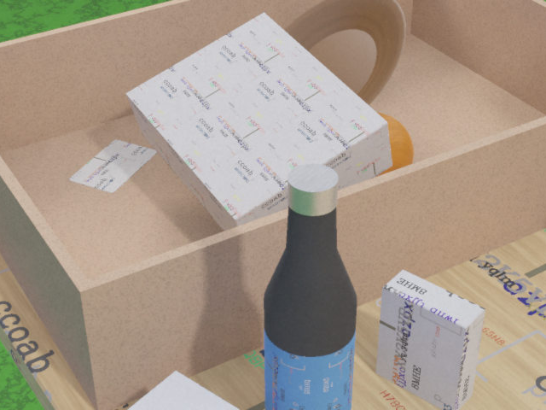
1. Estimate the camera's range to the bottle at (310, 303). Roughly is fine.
Around 613 mm
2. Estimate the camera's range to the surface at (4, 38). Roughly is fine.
Around 2843 mm
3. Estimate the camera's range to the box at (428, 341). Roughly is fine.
Around 722 mm
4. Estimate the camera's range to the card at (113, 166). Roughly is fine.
Around 1016 mm
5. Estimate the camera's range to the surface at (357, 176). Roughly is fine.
Around 874 mm
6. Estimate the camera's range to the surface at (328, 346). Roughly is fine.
Around 628 mm
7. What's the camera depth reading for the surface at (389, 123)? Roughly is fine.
Around 934 mm
